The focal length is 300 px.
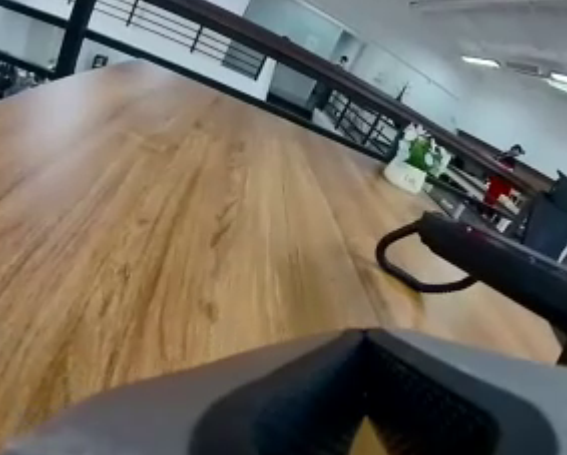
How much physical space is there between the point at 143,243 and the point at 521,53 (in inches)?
236.40

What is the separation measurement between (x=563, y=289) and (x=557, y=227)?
5.571ft

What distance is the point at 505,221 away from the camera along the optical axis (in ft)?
6.535

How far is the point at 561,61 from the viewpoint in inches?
114.85

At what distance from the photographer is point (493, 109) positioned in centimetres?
471.0

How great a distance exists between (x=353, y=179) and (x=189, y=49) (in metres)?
6.057

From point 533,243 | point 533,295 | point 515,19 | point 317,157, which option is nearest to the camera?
point 533,295

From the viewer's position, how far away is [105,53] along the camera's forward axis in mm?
4689

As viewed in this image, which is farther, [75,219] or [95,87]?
[95,87]

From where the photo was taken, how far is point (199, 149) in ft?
1.705

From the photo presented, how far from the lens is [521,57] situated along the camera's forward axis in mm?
3568

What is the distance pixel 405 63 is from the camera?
5.397m

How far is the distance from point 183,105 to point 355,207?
45.1 cm

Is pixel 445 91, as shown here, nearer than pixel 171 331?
No

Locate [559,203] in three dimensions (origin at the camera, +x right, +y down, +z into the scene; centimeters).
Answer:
(147.4, -7.3, 121.8)

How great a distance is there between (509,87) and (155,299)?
663.7 centimetres

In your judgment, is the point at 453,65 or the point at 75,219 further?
the point at 453,65

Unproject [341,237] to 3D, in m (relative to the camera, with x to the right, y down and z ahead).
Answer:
(0.091, 0.017, 0.478)

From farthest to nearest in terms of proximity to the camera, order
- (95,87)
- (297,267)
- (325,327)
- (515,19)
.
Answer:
(515,19)
(95,87)
(297,267)
(325,327)

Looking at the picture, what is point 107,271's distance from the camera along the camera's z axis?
0.256 meters

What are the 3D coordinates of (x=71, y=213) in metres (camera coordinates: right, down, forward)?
(-0.210, -0.007, 0.284)

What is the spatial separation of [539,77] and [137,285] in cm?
578.1

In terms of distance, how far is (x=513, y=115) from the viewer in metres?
4.364
